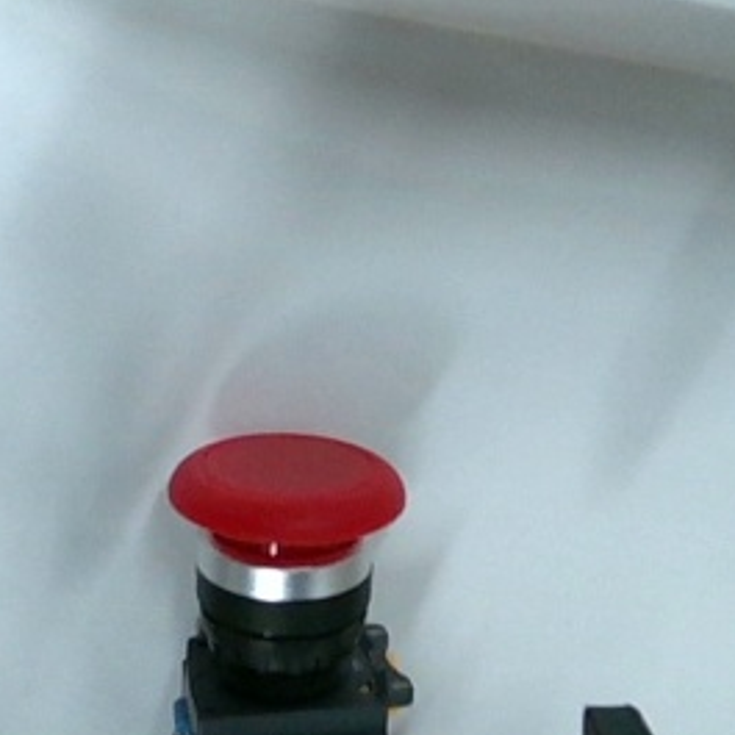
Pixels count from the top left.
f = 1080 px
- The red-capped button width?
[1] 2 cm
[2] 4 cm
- 2
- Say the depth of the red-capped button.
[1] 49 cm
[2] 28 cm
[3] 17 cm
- 3
